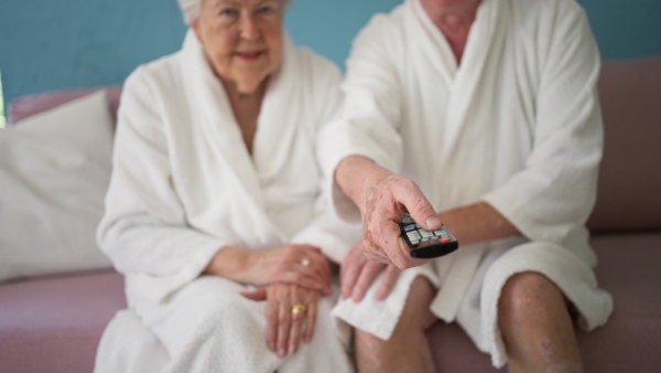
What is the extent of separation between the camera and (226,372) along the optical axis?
1.14 m

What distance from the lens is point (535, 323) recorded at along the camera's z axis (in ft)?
3.54

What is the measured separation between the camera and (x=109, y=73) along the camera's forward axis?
2123 millimetres

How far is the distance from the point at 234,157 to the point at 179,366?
52 cm

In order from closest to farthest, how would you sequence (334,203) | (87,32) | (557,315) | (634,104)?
(557,315)
(334,203)
(634,104)
(87,32)

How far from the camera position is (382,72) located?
4.83 ft

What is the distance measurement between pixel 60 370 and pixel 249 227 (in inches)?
20.9

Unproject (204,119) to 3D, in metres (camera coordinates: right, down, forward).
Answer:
(-0.31, -0.17, 1.48)

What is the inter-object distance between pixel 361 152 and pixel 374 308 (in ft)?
1.07

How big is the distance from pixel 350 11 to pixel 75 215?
108cm

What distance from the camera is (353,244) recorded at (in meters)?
1.41

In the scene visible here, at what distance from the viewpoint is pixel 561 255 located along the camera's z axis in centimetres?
124

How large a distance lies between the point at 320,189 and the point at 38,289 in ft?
2.56

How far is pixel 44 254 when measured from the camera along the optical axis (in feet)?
5.35

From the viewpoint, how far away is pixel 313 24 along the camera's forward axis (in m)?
2.03

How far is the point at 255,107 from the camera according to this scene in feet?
5.13

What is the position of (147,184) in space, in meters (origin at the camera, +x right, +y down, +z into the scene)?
(-0.44, 0.00, 1.42)

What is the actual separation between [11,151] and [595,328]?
60.8 inches

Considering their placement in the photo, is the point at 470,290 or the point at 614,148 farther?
the point at 614,148

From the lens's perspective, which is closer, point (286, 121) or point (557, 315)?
point (557, 315)

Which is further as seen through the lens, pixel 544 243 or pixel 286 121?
pixel 286 121

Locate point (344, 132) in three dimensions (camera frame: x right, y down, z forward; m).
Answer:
(0.03, -0.12, 1.35)

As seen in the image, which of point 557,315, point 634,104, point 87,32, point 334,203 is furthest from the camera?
point 87,32
